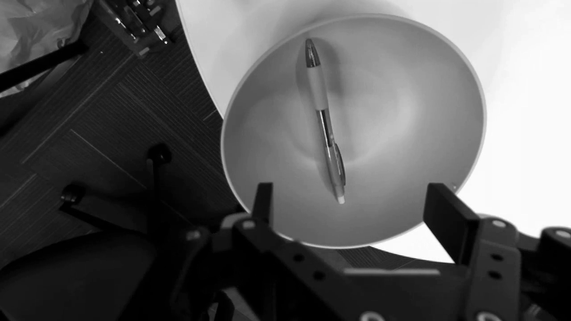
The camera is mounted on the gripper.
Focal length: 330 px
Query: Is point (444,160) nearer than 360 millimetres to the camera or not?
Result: Yep.
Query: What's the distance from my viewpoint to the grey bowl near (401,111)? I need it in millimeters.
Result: The grey bowl near (401,111) has a depth from the camera of 259 millimetres.
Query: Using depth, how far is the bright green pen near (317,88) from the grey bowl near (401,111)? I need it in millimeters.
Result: The 3D distance between the bright green pen near (317,88) and the grey bowl near (401,111) comes to 72 millimetres.
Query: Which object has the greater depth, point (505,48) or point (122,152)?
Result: Seen from the camera, of point (505,48) and point (122,152) the further one is point (122,152).
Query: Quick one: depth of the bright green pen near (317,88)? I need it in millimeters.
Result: Measured from the camera, the bright green pen near (317,88) is 239 millimetres away.
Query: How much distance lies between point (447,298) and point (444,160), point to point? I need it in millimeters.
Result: distance from point (447,298) to point (444,160) is roughly 172 millimetres
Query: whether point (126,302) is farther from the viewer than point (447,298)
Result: Yep.
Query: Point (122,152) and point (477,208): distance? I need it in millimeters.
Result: The direct distance between point (122,152) and point (477,208) works out to 1119 millimetres.
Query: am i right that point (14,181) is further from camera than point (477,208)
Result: Yep.
